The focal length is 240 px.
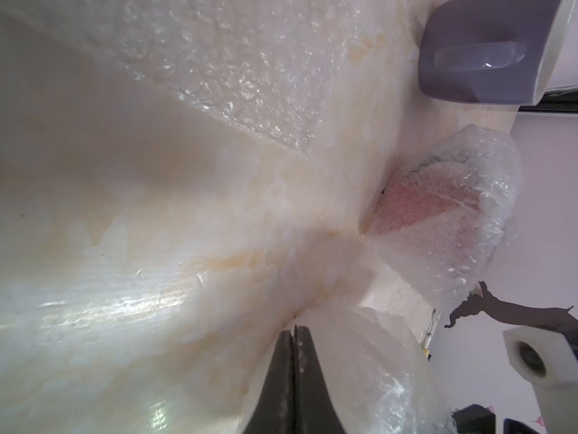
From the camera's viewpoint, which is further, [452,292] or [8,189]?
[452,292]

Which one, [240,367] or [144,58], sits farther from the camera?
[240,367]

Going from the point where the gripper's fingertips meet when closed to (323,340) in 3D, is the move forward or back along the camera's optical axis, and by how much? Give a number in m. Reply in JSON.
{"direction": "forward", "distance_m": 0.067}

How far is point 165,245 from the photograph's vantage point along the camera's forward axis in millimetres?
116

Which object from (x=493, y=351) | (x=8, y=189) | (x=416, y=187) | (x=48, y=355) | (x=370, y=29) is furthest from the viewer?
(x=493, y=351)

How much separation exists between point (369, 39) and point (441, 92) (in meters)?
0.107

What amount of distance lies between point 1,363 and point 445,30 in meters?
0.322

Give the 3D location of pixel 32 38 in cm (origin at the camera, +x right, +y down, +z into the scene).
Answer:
(-7.7, -5.0, 7.1)

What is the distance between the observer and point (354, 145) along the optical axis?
19.1 centimetres

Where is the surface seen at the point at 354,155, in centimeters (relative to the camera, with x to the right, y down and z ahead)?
(5.2, -4.6, 19.5)

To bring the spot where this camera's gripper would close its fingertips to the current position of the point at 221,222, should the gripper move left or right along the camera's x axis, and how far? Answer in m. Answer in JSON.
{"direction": "left", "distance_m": 0.037}

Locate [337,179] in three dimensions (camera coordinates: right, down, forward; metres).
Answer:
(0.038, -0.027, 0.190)

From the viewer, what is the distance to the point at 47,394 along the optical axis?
0.103 meters

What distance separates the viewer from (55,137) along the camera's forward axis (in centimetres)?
8.1

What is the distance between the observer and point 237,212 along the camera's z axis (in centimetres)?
13.8

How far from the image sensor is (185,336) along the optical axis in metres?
0.139

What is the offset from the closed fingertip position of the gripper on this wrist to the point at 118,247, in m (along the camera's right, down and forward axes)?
(-0.072, -0.036, 0.007)

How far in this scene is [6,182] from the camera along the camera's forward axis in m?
0.077

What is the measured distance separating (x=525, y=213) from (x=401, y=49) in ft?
2.322

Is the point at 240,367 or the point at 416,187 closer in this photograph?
the point at 240,367

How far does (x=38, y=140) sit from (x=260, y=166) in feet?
0.293

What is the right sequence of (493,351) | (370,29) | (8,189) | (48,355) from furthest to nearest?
(493,351)
(370,29)
(48,355)
(8,189)

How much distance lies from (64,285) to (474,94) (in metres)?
0.301

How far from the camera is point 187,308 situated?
0.442 ft

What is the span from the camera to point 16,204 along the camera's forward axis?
3.13 inches

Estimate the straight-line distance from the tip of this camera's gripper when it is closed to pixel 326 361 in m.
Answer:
0.067

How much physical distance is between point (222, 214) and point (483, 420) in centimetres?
26.5
